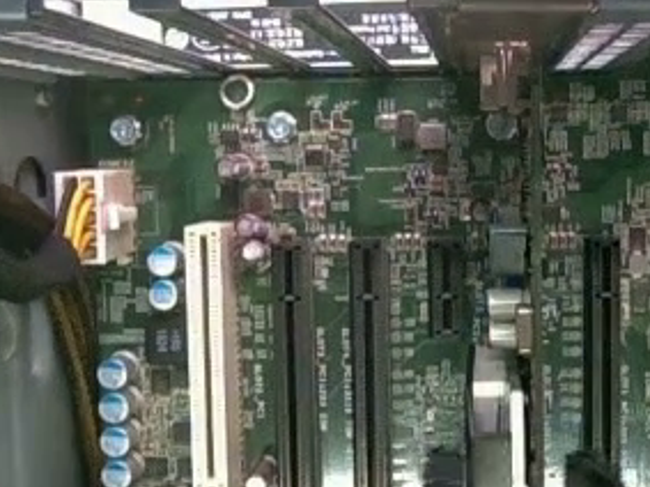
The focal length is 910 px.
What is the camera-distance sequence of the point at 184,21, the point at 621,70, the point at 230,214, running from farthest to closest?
the point at 230,214 > the point at 621,70 > the point at 184,21

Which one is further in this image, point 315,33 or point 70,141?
point 70,141

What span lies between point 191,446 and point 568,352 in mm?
105

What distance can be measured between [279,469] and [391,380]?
39 millimetres

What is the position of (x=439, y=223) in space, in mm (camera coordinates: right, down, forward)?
(31, -5, 239)

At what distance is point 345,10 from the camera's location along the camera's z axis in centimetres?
14.1

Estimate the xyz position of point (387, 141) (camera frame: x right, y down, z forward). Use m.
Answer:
(0.017, -0.027, 0.240)

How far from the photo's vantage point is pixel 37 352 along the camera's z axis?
24.5cm

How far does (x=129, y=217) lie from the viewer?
24.4 cm

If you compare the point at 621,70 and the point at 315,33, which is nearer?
the point at 315,33

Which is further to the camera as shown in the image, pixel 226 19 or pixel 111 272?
pixel 111 272

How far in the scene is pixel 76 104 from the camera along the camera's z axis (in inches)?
9.92

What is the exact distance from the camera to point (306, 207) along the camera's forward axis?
24.5 cm

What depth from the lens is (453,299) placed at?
9.34 inches

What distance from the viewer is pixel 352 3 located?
13.5cm

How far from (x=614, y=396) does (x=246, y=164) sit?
4.52 inches

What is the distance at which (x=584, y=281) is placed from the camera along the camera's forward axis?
0.757 ft

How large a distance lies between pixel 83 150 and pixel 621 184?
5.67 inches

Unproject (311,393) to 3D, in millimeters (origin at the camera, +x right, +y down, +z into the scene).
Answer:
(-3, 40, 248)

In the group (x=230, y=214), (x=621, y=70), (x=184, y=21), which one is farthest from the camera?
(x=230, y=214)

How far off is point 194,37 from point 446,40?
5.0 cm

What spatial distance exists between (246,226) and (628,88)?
105 mm

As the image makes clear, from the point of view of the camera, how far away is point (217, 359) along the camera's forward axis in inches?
9.46
